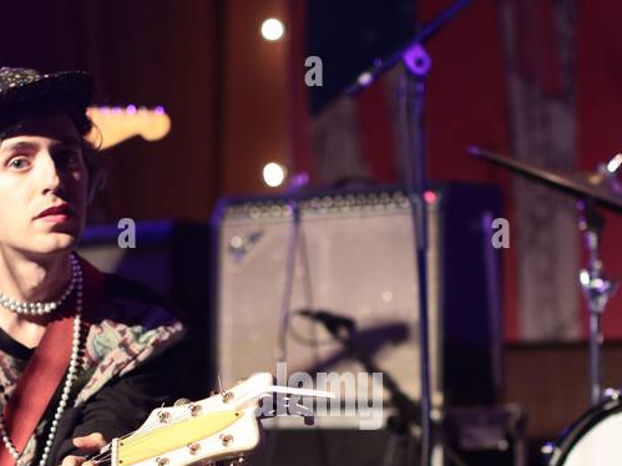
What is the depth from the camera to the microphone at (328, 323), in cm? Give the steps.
Edge pixels: (295, 313), (357, 331)
Actual span across the view ≈ 22.9 cm
Span in the image = √((357 - 295)² + (331 - 313)²) = 65 px
Focal length ≈ 1700 px
Distance = focal length × actual span / span in the image = 1700 × 22.9 / 65 = 598.9 cm
